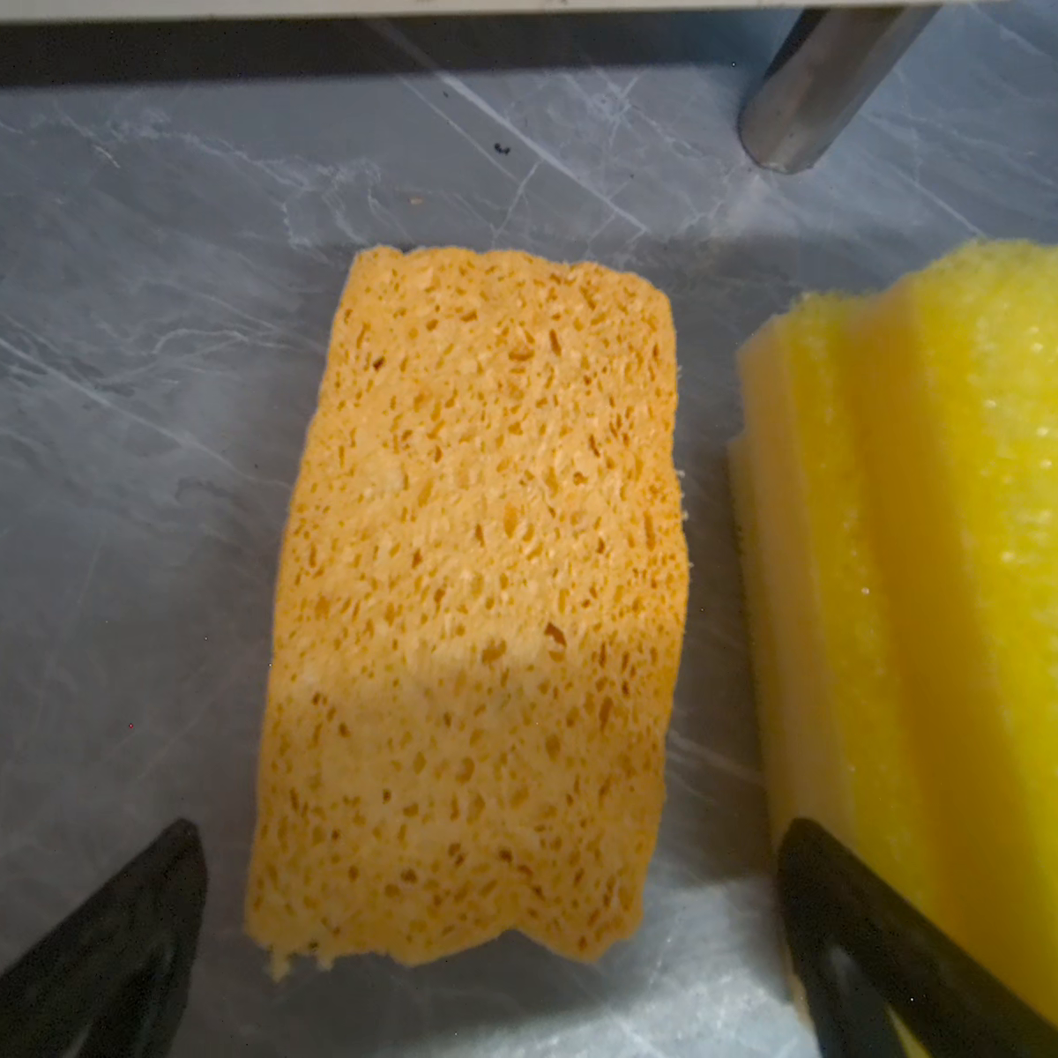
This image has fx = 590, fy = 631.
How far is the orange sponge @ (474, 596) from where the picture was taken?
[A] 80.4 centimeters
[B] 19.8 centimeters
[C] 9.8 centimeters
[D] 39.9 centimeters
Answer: C
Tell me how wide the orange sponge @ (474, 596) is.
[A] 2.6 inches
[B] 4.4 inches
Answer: A
